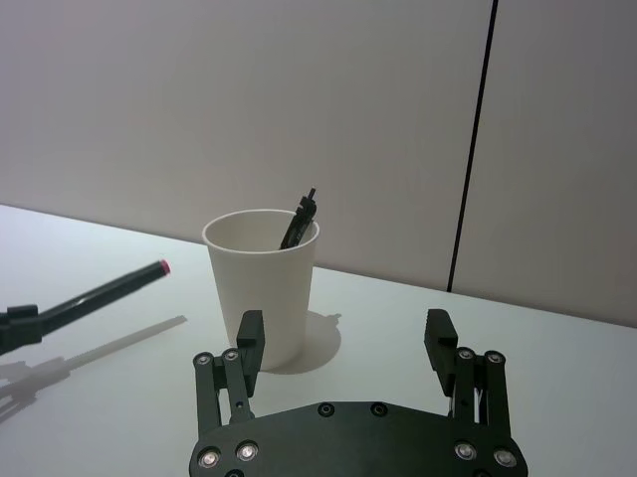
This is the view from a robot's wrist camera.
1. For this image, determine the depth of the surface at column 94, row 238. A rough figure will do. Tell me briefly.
It's about 56 centimetres away.
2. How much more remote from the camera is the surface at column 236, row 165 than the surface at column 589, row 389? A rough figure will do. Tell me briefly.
I'd say 17 centimetres.
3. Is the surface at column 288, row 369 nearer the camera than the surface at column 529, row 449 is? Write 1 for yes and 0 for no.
0
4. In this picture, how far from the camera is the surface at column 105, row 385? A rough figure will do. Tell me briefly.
That's 30 centimetres.
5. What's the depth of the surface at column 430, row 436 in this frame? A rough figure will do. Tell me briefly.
I'd estimate 11 centimetres.
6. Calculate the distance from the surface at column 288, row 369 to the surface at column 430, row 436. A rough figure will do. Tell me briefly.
Somewhere around 23 centimetres.
